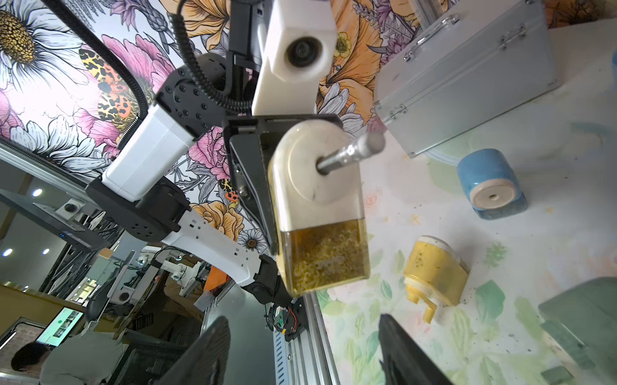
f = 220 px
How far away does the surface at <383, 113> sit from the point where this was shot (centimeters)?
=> 45.2
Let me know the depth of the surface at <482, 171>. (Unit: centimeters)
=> 29.2
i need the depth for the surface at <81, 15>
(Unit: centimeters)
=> 49.4
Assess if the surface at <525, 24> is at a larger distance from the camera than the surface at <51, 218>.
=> No.
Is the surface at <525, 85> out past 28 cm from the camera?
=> Yes.
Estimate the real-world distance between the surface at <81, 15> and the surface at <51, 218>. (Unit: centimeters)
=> 47.2
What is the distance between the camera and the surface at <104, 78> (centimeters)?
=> 54.8
